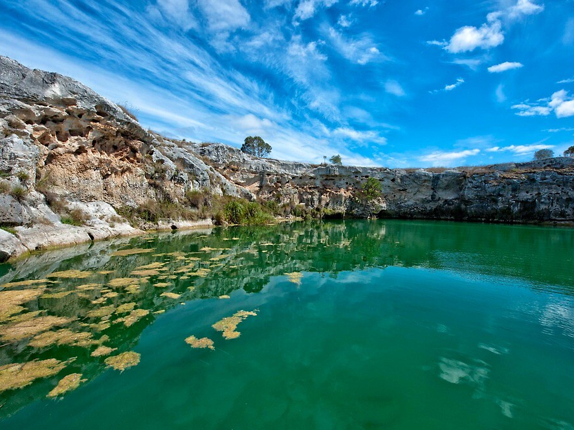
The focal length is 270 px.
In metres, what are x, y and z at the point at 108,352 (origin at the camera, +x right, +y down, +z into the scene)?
(-3.02, 2.34, 4.59)

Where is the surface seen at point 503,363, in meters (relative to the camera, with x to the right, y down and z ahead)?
(3.61, 2.48, 4.49)

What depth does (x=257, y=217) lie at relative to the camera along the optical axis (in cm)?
2989

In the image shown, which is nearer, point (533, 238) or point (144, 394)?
point (144, 394)

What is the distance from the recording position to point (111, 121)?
1969 cm

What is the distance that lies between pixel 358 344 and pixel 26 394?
16.4 feet

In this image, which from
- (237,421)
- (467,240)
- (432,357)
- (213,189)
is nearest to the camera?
(237,421)

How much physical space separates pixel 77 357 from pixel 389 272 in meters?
9.47

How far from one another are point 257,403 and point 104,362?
8.76 ft

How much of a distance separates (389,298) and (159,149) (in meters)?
24.4

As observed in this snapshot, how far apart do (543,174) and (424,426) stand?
51.1m

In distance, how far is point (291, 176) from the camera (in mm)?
44842

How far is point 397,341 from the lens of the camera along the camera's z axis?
520 centimetres

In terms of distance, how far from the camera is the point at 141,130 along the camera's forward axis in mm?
21810

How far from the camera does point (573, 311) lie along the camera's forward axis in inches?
263

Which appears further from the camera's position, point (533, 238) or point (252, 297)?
point (533, 238)

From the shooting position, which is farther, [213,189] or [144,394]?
[213,189]

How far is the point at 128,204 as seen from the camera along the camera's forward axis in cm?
2011

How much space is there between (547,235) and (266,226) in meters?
26.1

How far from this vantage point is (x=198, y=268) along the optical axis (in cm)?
1018

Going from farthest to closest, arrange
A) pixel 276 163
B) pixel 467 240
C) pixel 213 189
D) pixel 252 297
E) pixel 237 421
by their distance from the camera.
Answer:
pixel 276 163, pixel 213 189, pixel 467 240, pixel 252 297, pixel 237 421

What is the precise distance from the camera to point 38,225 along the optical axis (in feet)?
39.6

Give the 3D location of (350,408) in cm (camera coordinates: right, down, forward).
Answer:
(81, 249, 346)
